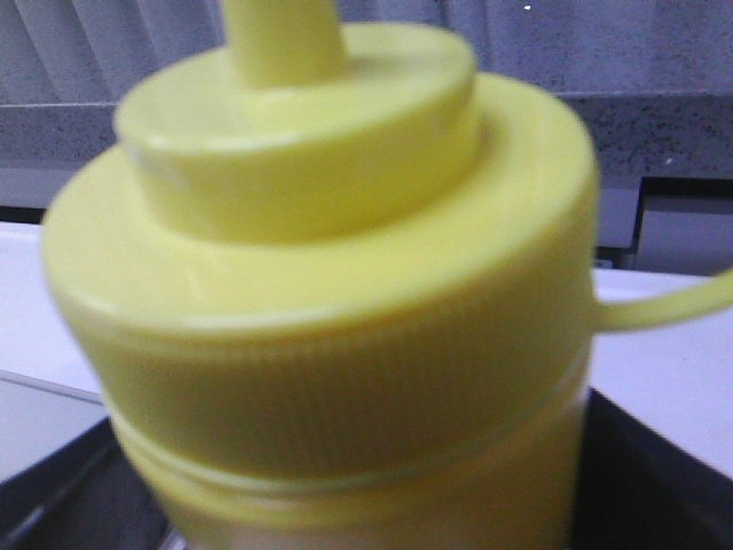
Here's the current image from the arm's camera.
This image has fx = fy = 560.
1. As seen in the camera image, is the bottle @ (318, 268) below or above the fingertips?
Above.
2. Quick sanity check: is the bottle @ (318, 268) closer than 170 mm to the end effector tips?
Yes.
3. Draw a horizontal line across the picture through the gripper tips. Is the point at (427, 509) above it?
No.
